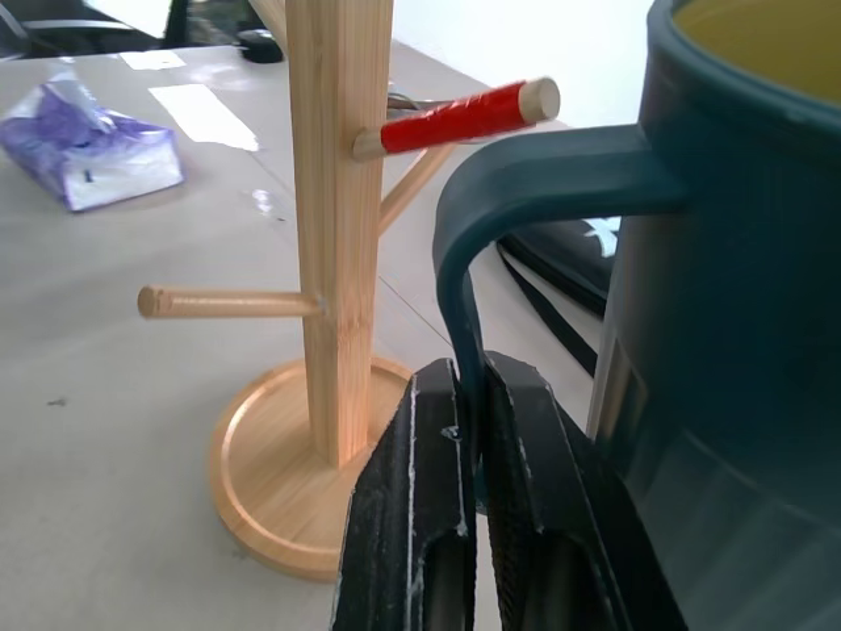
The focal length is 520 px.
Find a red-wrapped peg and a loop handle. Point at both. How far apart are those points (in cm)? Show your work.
Red-wrapped peg: at (454, 118), depth ≈ 13.2 cm
Loop handle: at (527, 199), depth ≈ 6.4 cm
Offset across the image ≈ 3.6 cm
Depth offset = 13.2 - 6.4 = 6.8 cm
Total distance = sqrt(offset across the image^2 + depth offset^2) = sqrt(3.6^2 + 6.8^2) = 7.7 cm
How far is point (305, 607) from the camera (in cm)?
21.8
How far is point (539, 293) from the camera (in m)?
0.397
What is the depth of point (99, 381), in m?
0.286
